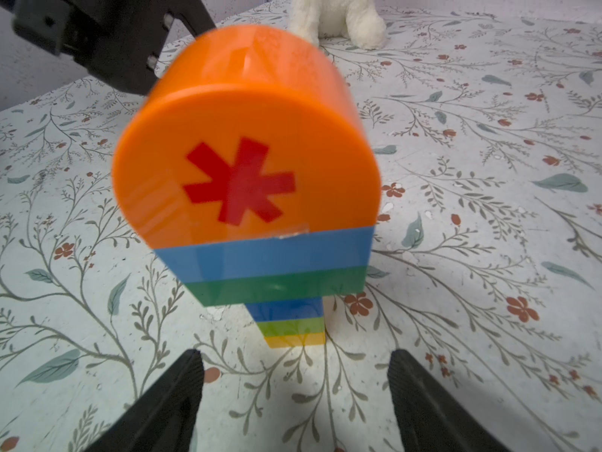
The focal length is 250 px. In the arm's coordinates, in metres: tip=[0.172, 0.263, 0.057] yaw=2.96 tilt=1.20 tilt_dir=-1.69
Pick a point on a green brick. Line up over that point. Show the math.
Green brick: pixel (341, 281)
Spot straight below the gripper: (309, 392)
Error right in the image: about 0.019 m
Error up in the image: about 0.018 m
Image right, in the arm's axes = (cos(yaw), sin(yaw)) = (cos(2.96), sin(2.96)) = (-0.984, 0.181)
Image up, in the arm's axes = (-sin(yaw), cos(yaw)) = (-0.181, -0.984)
Move = error right * image right + error up * image up = 0.019 * (-0.984, 0.181) + 0.018 * (-0.181, -0.984) = (-0.022, -0.014) m
New position = tip + move = (0.172, 0.263) + (-0.022, -0.014) = (0.150, 0.249) m
Distance to move = sqrt((-0.022)^2 + (-0.014)^2) = 0.026 m
Lined up to begin with (within 0.02 m)? 0.026 >= 0.02, so no
